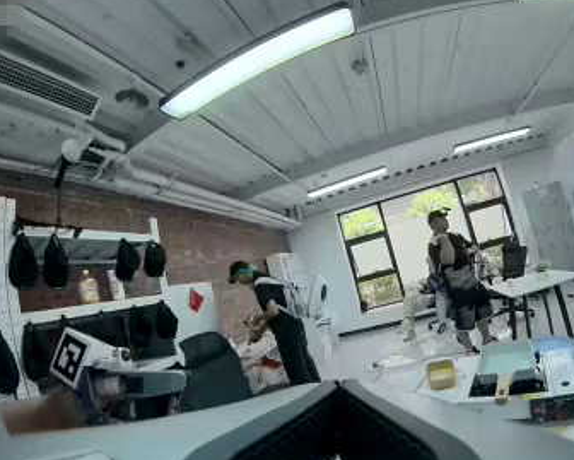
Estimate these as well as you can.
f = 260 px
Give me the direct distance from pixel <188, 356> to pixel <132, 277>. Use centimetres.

62

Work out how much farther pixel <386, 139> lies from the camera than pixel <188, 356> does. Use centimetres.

174

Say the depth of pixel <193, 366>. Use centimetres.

134

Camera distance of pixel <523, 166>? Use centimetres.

356

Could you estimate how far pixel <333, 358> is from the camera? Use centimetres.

365

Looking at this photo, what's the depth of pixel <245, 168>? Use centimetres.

337

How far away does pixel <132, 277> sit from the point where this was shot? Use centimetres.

157

